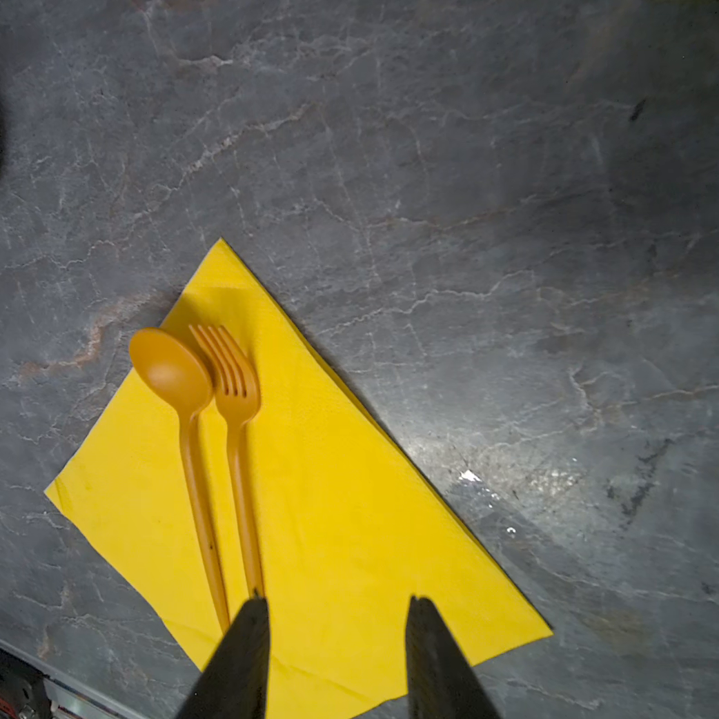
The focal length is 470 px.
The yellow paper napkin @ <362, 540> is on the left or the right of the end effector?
Right
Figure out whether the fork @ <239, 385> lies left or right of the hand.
Left
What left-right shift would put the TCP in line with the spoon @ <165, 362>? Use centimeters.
Left by 7.2 centimeters
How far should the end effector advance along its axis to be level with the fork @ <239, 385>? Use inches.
Around 4.6 inches
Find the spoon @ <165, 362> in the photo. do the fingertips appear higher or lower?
Lower
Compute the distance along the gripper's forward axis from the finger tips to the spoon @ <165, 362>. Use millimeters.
Around 119 millimeters
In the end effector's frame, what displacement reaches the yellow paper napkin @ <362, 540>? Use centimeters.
Right by 1.4 centimeters, then down by 7.3 centimeters, then forward by 8.9 centimeters
